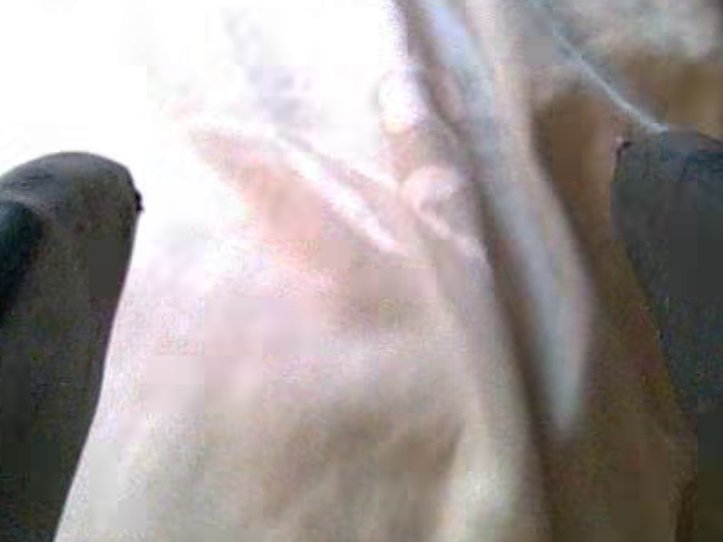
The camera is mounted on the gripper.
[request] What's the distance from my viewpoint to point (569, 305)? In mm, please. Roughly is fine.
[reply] About 157 millimetres
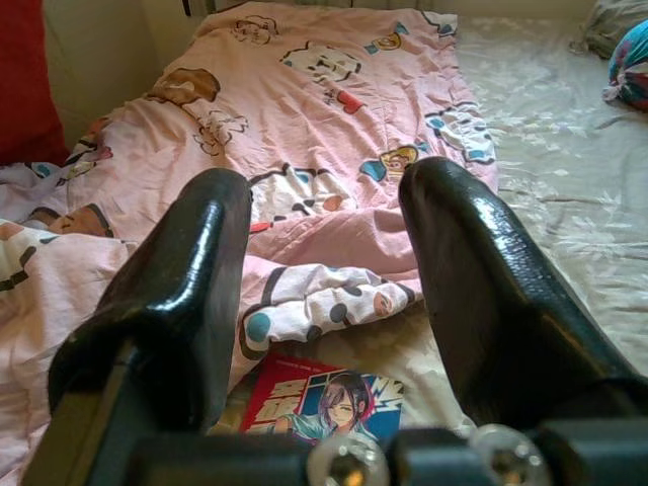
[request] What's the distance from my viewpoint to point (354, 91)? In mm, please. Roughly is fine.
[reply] About 858 millimetres
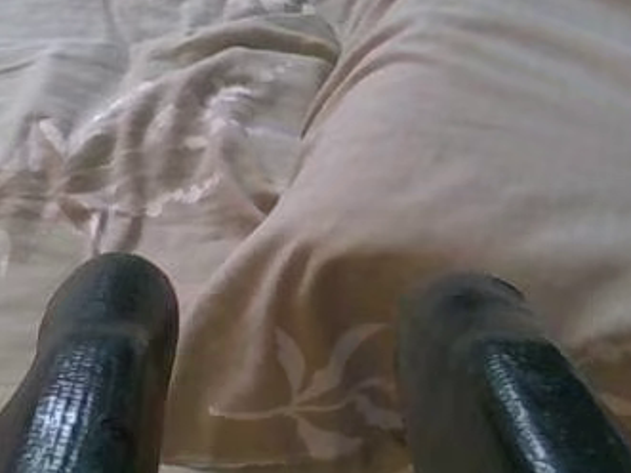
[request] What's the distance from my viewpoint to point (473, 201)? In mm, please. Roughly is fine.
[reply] About 283 millimetres
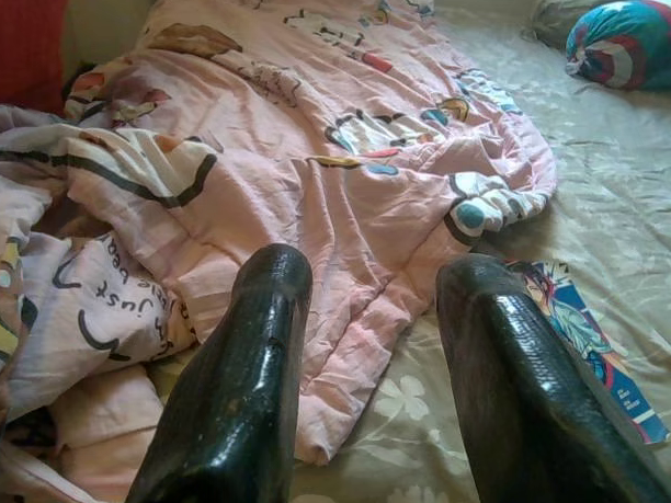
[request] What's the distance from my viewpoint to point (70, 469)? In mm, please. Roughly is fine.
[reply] About 271 millimetres
